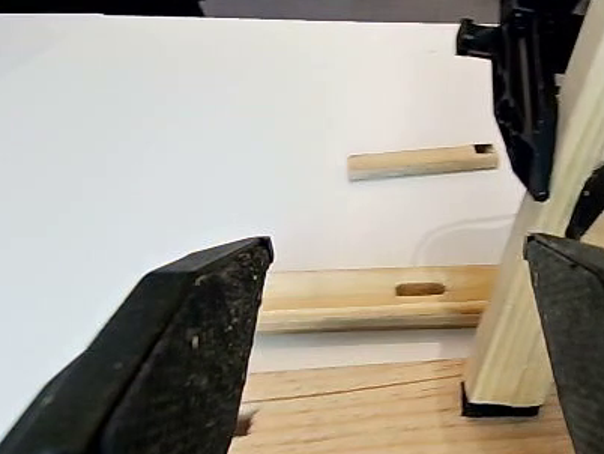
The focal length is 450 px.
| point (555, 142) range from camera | 15 centimeters |
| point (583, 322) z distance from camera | 7 centimeters |
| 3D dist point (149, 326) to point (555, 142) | 15 centimeters |
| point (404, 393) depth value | 23 centimeters |
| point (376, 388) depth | 23 centimeters |
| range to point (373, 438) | 21 centimeters |
